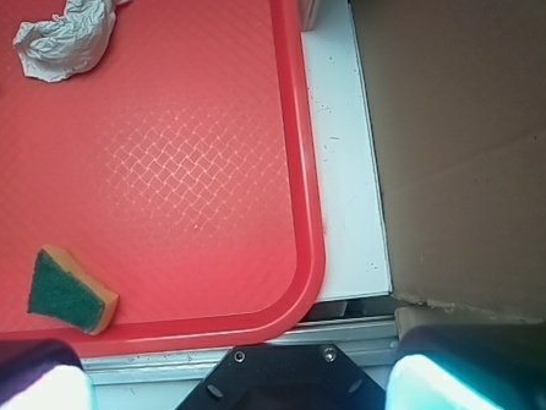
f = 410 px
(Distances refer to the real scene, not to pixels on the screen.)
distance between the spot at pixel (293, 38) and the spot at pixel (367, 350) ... 227 mm
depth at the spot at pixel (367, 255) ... 289 mm
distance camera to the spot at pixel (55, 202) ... 274 mm
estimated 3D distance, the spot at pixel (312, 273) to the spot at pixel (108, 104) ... 190 mm
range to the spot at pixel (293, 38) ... 294 mm
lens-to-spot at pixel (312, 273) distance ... 275 mm
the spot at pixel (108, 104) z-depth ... 285 mm
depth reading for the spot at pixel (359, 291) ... 286 mm
